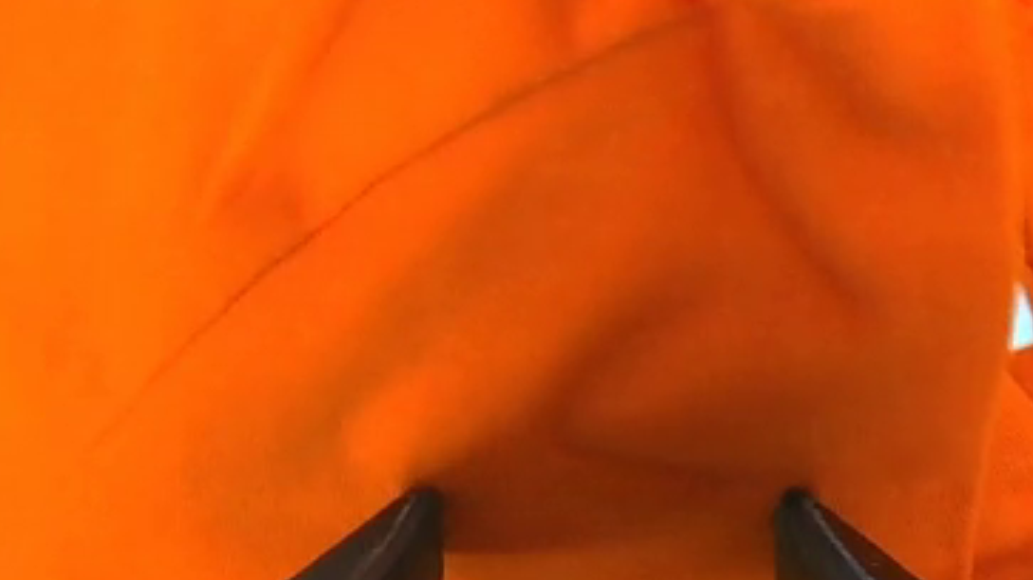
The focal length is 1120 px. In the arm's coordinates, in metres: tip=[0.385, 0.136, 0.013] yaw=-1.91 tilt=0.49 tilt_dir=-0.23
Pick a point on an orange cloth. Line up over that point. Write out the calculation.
Orange cloth: pixel (246, 115)
Going straight down, the gripper lands at: (604, 524)
Error right in the picture ≈ -0.039 m
Error up in the picture ≈ 0.054 m
Picture right, in the arm's axes = (cos(yaw), sin(yaw)) = (cos(-1.91), sin(-1.91)) = (-0.333, -0.943)
Picture up, in the arm's axes = (-sin(yaw), cos(yaw)) = (0.943, -0.333)
Move = error right × picture right + error up × picture up = -0.039 × (-0.333, -0.943) + 0.054 × (0.943, -0.333) = (0.064, 0.019) m
New position = tip + move = (0.385, 0.136) + (0.064, 0.019) = (0.449, 0.155) m
Distance to move = √(0.064² + 0.019²) = 0.067 m
Lined up already (within 0.02 m)? 0.067 ≥ 0.02, so no
